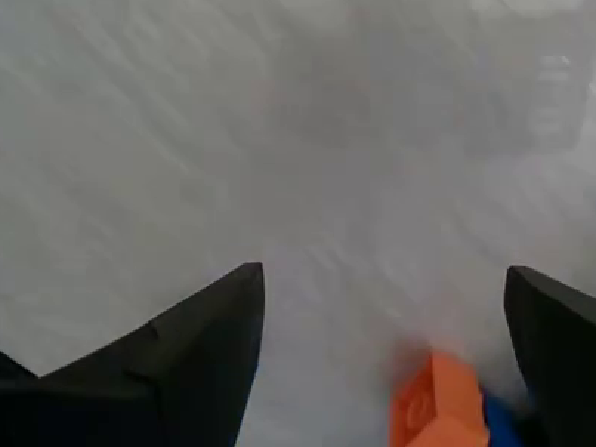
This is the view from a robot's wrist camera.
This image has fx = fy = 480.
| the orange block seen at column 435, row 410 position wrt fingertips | right 2 cm, down 6 cm, forward 3 cm |
